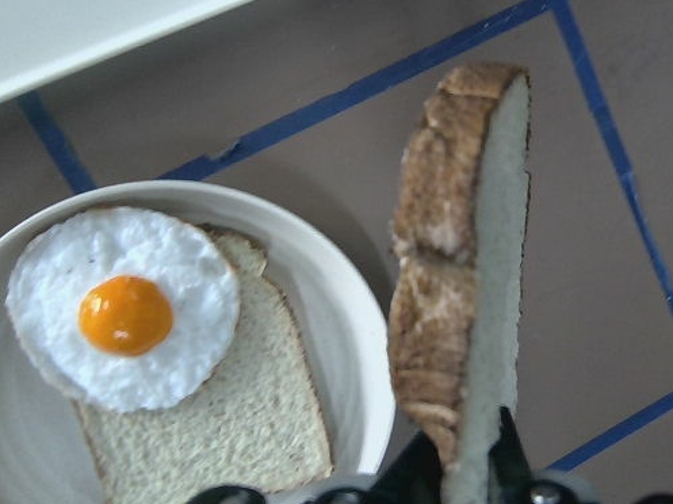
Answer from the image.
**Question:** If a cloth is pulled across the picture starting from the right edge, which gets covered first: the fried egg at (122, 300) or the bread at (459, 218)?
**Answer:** the bread

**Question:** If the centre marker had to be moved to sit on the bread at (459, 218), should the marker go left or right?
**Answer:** right

